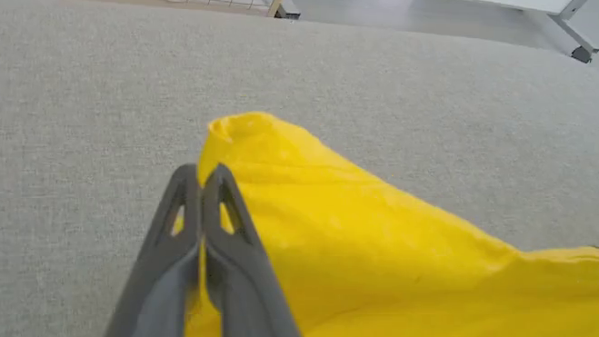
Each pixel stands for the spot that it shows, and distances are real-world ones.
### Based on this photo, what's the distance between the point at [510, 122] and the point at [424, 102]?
Straight line: 9.5 cm.

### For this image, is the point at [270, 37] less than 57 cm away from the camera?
yes

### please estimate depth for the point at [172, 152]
Maybe 26.4 cm.

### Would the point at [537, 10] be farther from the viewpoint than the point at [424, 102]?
yes

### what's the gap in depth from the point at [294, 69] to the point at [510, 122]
Around 8.8 cm, I think.

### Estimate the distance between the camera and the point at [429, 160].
Approximately 37.0 cm.

